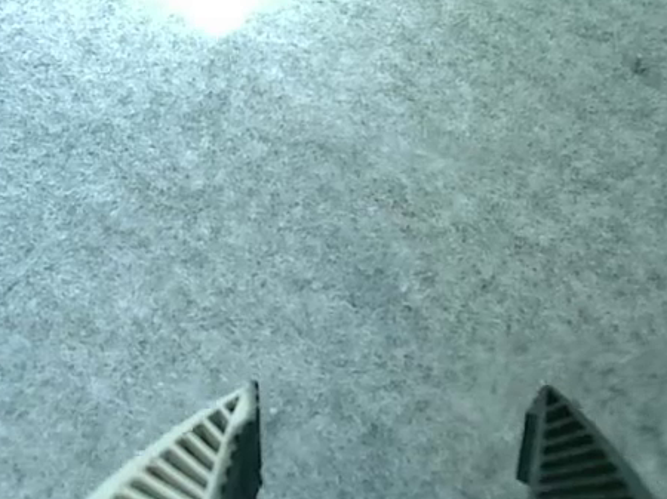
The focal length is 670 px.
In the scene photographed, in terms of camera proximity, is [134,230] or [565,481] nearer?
[565,481]

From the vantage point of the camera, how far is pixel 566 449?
4.10 inches

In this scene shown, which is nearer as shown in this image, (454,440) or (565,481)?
(565,481)

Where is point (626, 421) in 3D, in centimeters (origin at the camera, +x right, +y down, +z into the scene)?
(7.5, 4.4, 17.2)

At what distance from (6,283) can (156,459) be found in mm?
89

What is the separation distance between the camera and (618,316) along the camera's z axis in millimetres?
180

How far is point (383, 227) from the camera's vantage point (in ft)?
0.596

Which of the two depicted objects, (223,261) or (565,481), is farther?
(223,261)

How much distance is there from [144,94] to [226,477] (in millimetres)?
122

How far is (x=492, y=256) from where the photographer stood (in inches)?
7.17

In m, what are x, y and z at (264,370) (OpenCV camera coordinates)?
(-0.017, 0.030, 0.167)

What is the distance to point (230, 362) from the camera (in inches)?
6.55

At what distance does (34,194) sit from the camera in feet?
0.570

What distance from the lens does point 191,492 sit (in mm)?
95

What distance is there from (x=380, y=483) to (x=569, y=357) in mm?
59

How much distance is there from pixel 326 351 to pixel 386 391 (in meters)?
0.018

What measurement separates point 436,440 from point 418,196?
0.065m

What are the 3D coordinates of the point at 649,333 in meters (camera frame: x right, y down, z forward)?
(0.084, 0.022, 0.180)

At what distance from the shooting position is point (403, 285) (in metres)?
0.177

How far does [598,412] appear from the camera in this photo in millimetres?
172

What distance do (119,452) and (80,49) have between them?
0.359 ft
